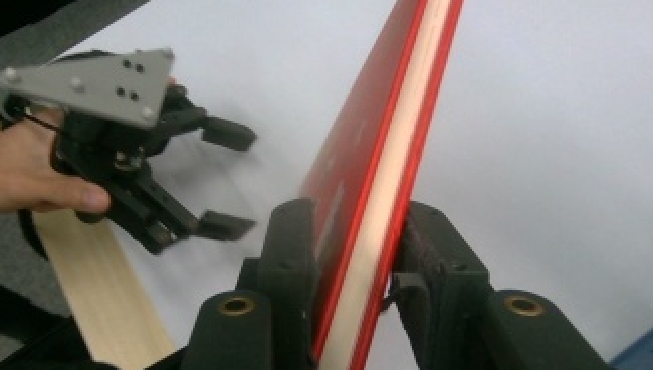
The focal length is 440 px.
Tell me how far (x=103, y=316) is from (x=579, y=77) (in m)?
0.442

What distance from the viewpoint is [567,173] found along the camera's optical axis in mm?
340

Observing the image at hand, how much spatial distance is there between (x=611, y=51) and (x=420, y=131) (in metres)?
0.375

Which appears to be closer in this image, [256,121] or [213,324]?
[213,324]

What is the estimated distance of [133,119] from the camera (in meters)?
0.230

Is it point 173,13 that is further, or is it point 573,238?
point 173,13

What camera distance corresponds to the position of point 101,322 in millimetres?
346

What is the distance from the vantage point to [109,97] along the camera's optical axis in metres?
0.228

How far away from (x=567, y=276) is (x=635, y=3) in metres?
0.262

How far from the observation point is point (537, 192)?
0.336m

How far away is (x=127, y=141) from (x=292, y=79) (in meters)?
0.179

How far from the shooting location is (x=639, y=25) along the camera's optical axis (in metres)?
0.388

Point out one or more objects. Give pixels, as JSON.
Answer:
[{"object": "red book", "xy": [390, 115]}]

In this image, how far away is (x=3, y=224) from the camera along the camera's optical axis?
110.7cm

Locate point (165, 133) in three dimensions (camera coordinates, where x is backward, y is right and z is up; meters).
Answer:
(-0.320, -0.118, 0.037)

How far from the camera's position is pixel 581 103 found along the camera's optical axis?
36.3 cm

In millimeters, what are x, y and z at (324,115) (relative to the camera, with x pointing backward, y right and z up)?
(-381, -2, 59)

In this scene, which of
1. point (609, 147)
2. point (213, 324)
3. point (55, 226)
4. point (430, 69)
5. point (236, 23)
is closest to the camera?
point (213, 324)
